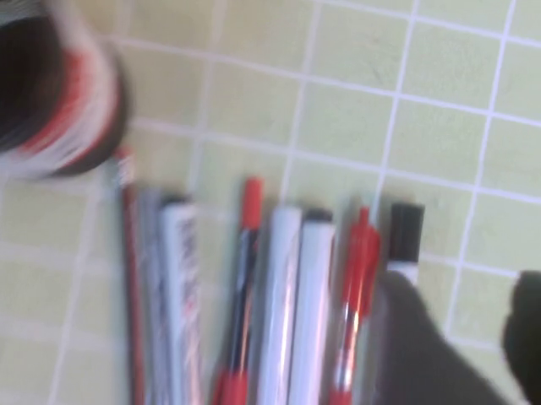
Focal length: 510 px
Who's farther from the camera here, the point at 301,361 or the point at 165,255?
point at 165,255
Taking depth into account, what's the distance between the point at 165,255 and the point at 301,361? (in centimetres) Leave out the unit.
18.9
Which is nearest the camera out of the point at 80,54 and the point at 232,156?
point at 80,54
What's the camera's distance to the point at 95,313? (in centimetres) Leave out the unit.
26.6
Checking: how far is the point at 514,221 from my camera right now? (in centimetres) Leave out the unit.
26.8
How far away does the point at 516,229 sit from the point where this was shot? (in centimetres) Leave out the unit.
26.8
